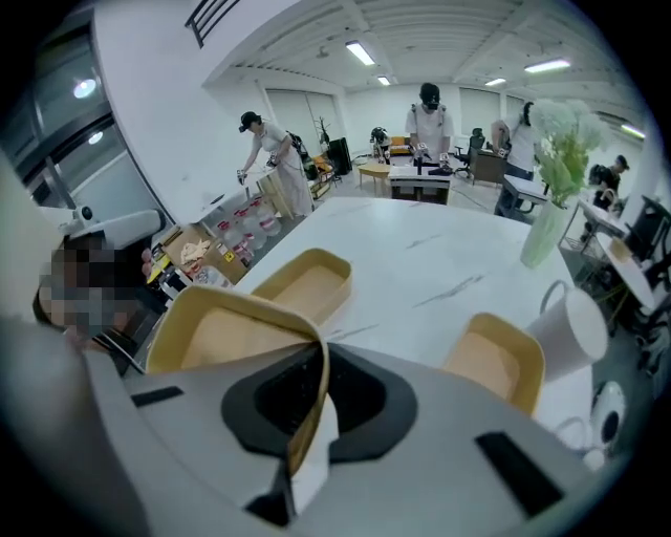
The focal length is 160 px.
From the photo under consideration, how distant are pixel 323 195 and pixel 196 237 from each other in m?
2.750

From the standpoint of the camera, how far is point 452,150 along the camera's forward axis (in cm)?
355.4

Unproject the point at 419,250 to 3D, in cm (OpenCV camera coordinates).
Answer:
(17.8, -3.3, 27.3)

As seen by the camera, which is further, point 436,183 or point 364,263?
point 436,183

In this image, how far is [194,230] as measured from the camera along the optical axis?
54.88 inches

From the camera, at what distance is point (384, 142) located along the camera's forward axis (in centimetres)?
270.4

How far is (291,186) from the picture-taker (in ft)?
6.533

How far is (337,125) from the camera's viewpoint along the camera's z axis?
13.212ft

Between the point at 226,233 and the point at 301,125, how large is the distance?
3.366 meters

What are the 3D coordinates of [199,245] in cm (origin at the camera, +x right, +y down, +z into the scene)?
(-121.2, -20.8, 127.1)

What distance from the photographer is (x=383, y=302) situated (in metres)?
0.225

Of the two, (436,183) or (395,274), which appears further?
(436,183)

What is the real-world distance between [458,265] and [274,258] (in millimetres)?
387

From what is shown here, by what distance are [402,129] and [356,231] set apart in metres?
6.226

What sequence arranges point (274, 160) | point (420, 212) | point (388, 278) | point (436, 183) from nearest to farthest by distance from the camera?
1. point (388, 278)
2. point (420, 212)
3. point (436, 183)
4. point (274, 160)

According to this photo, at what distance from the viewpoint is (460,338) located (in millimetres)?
155

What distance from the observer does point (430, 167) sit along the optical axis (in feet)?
4.371

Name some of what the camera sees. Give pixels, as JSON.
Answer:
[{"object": "white mug", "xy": [571, 334]}, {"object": "held container", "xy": [210, 342]}]
